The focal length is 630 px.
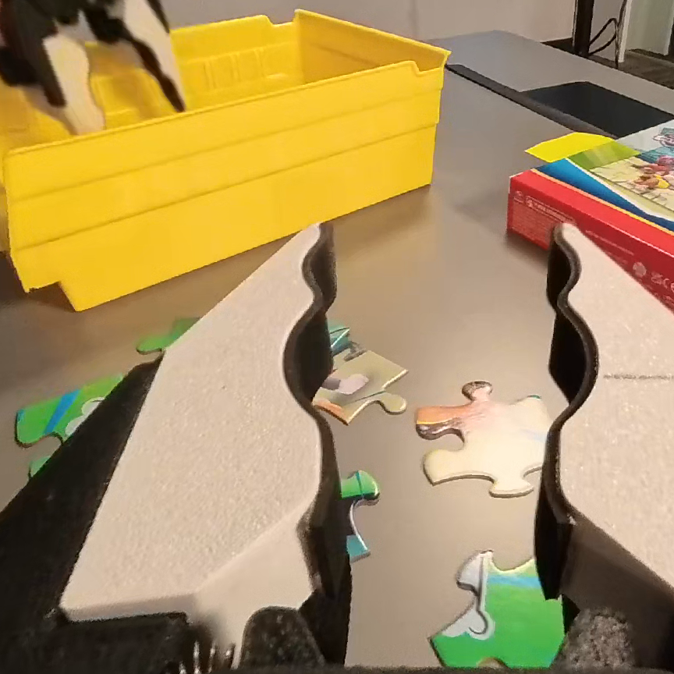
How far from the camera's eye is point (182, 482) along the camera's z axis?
0.266 feet

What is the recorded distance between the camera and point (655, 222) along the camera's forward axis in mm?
330

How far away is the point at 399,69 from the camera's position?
0.404m

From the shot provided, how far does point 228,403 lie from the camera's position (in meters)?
0.091

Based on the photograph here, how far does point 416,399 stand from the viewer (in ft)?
0.991

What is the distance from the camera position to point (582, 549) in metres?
0.068
